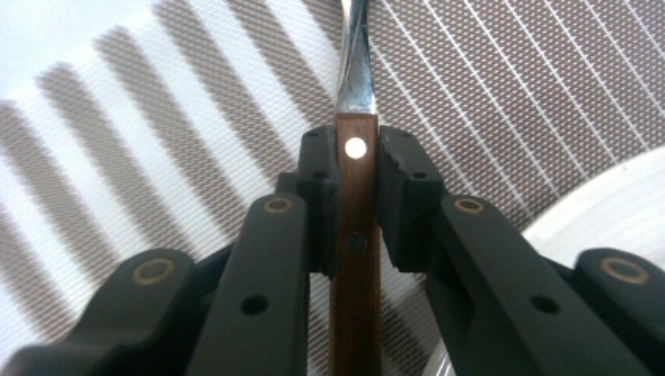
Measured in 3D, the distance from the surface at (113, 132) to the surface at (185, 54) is 0.038 metres.
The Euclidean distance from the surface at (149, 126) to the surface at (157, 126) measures 0.003 metres.
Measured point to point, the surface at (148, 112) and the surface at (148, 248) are 0.048 metres apart.
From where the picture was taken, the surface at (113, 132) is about 0.120 metres away.
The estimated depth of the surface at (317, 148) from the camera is 0.096 metres.
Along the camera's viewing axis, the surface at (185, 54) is 0.123 metres out.
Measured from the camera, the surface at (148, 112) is 0.121 metres away.
